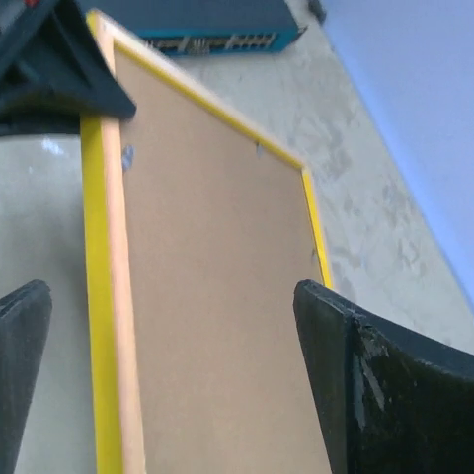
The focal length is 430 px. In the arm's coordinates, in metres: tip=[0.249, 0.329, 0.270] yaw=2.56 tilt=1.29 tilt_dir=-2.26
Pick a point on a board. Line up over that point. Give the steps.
Board: pixel (204, 246)
Going straight down, the gripper lands at: (122, 328)
Offset right in the picture: about 0.067 m
Offset up in the picture: about 0.071 m
Picture right, in the arm's axes = (cos(yaw), sin(yaw)) = (cos(2.56), sin(2.56)) = (-0.836, 0.549)
Picture up, in the arm's axes = (-sin(yaw), cos(yaw)) = (-0.549, -0.836)
Move = offset right * picture right + offset up * picture up = 0.067 * (-0.836, 0.549) + 0.071 * (-0.549, -0.836) = (-0.095, -0.023) m
Goal = tip + move = (0.249, 0.329) + (-0.095, -0.023) = (0.154, 0.306) m
Distance to move = sqrt((-0.095)^2 + (-0.023)^2) = 0.098 m
Lined up before moving (within 0.02 m)? 0.098 >= 0.02, so no
